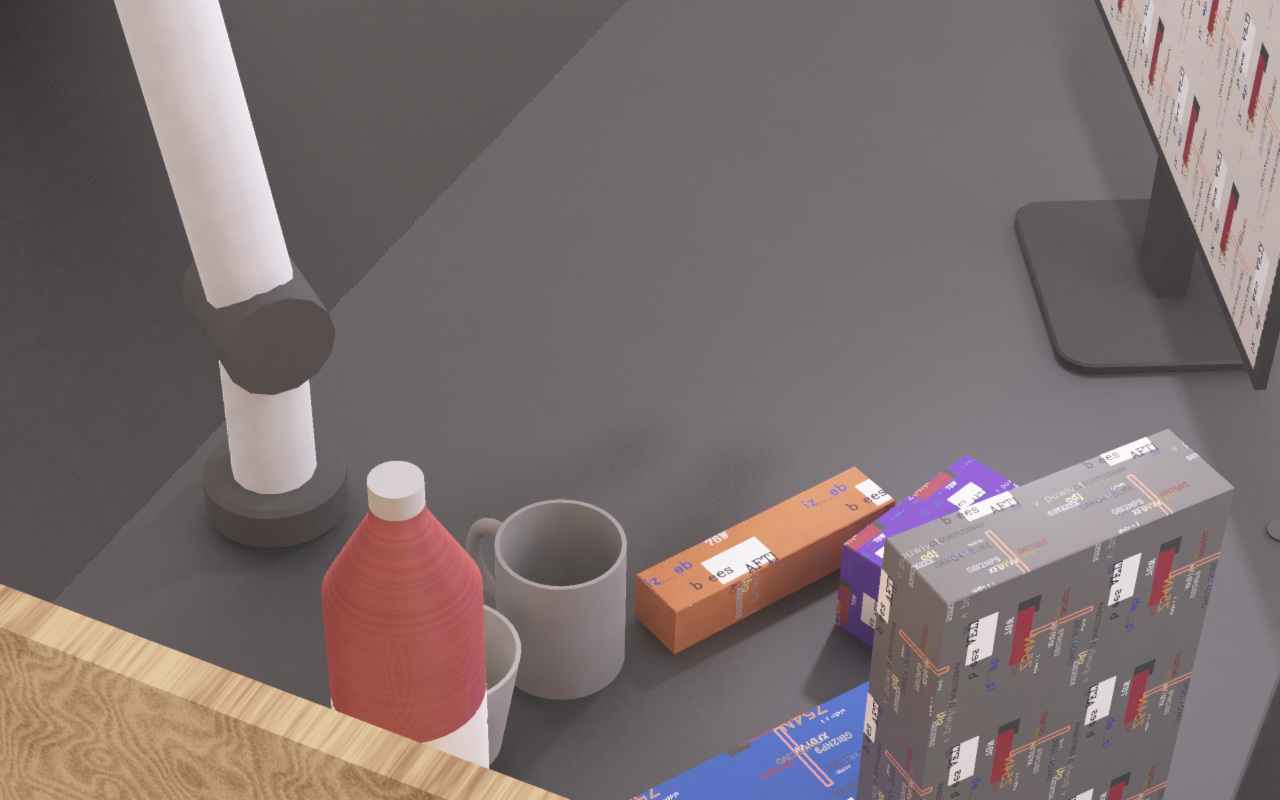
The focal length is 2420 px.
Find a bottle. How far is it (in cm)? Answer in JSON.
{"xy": [408, 623], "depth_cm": 128.4}
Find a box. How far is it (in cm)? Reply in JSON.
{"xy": [756, 560], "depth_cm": 162.2}
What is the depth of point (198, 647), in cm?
160.6
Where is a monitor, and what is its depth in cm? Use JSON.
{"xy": [1207, 183], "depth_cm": 172.6}
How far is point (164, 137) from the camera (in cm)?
148.0
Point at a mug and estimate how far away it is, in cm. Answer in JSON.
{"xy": [559, 618], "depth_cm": 152.8}
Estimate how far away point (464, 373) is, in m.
1.834
